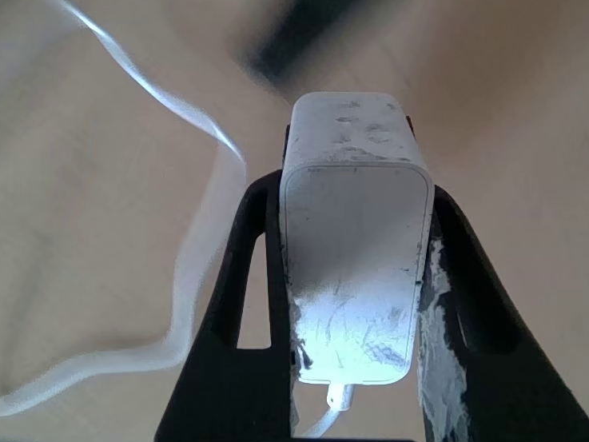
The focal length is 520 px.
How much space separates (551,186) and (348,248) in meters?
0.11

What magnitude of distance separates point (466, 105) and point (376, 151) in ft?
0.33

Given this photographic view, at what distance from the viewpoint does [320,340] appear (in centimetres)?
11.0

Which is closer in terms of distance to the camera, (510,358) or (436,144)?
(510,358)

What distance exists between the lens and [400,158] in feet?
0.30

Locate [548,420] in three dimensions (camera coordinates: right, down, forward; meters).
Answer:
(0.033, 0.026, 0.067)

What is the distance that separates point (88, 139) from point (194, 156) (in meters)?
0.04

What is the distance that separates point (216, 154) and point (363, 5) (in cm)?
7.5

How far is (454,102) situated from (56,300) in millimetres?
165

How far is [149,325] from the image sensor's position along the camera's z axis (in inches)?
7.67

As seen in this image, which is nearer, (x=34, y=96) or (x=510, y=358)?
(x=510, y=358)

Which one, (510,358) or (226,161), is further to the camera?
(226,161)

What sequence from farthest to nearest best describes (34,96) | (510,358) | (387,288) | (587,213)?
(34,96), (587,213), (387,288), (510,358)

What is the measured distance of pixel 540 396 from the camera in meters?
0.07

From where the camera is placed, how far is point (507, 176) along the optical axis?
177 mm

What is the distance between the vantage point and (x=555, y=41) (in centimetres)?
17.5

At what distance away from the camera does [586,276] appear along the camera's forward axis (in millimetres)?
171

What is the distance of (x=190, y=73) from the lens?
19.4cm

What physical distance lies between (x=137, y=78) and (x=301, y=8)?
0.07 metres

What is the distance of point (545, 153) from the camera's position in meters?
0.17

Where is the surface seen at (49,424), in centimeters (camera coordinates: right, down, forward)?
(-9.5, 7.8, 20.2)

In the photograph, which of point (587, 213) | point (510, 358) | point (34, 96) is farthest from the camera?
point (34, 96)

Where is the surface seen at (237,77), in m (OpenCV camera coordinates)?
(-0.021, -0.053, 0.191)
